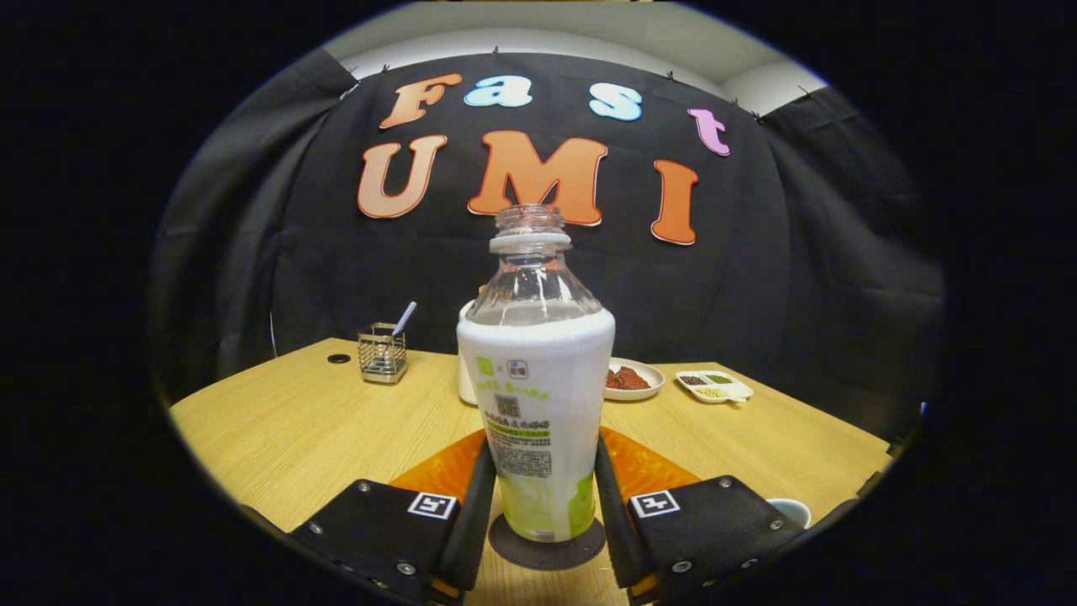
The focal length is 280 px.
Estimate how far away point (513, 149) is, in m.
0.60
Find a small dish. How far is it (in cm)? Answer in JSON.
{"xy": [615, 394], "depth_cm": 37.8}
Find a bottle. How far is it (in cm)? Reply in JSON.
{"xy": [536, 326], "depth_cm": 8.4}
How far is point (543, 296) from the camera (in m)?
0.09
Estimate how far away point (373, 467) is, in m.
0.17
